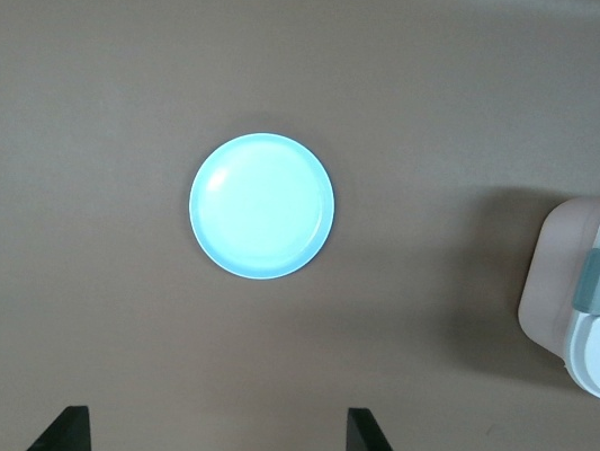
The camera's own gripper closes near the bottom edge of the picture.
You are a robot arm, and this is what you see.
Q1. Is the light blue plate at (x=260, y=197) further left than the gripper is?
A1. No.

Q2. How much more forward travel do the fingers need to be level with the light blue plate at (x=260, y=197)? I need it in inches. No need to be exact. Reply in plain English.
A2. In the gripper's forward direction, the gap from the tips to the light blue plate at (x=260, y=197) measures 17 inches.

